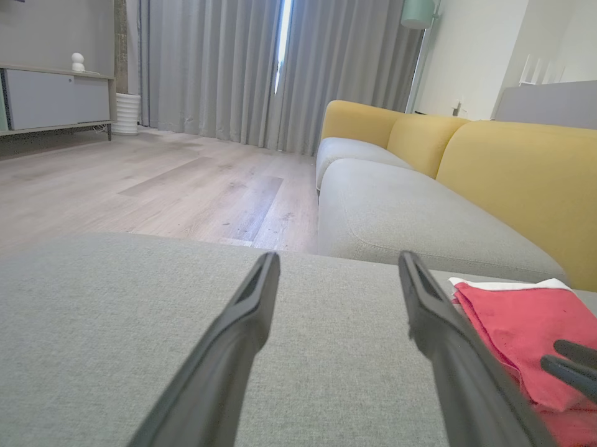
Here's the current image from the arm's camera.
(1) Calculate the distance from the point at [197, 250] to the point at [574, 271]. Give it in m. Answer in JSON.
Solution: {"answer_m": 0.843}
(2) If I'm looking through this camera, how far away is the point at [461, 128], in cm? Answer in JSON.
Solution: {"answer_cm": 147.0}
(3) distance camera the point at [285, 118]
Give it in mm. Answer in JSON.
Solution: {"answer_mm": 3526}
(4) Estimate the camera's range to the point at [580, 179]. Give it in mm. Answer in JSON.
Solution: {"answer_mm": 690}
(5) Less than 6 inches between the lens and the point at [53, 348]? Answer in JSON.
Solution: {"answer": false}
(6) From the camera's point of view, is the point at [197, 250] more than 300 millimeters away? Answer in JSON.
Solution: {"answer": true}
